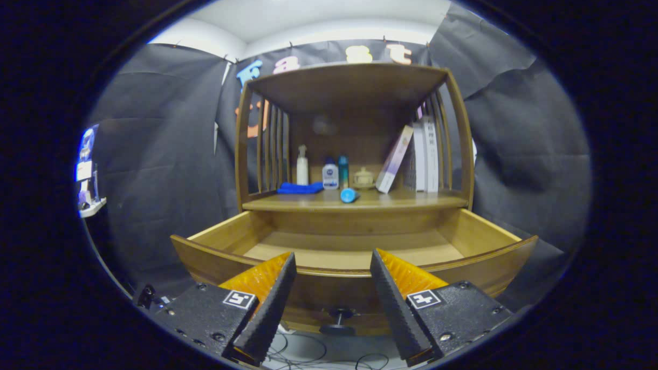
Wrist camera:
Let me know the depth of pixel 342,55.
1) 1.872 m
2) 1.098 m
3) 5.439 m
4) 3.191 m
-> 2
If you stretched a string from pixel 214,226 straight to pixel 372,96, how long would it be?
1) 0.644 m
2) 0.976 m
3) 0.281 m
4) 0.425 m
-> 1
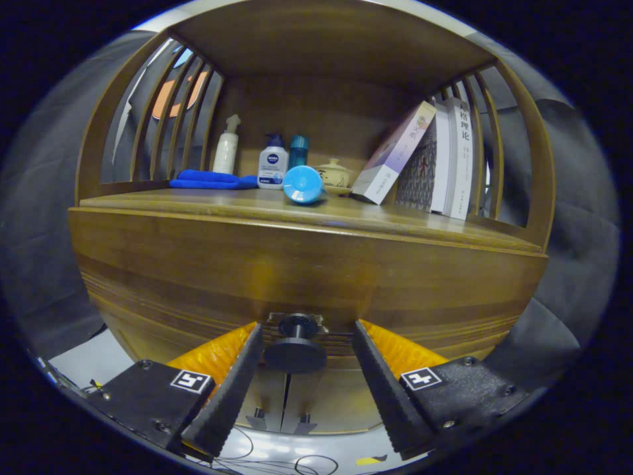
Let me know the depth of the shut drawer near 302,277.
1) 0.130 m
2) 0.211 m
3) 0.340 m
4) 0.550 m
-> 1
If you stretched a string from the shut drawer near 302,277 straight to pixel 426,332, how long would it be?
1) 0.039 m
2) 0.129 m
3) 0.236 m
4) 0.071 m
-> 2
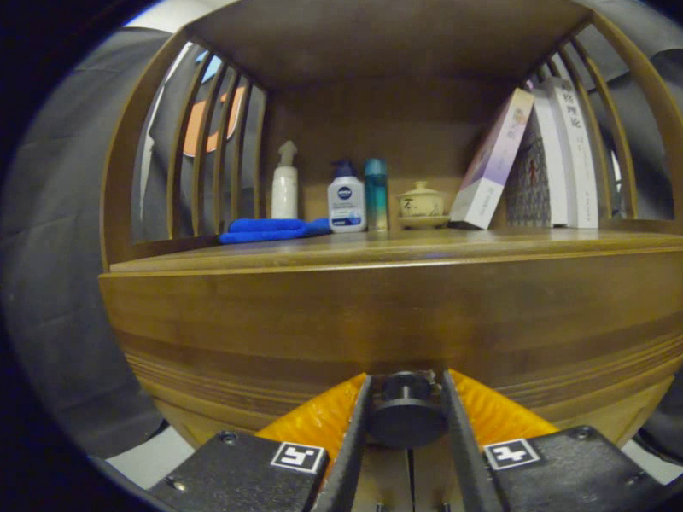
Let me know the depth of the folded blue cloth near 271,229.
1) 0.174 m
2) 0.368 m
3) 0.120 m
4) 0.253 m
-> 2
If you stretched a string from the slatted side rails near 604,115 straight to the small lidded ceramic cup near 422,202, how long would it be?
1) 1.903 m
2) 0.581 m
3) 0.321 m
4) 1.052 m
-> 3
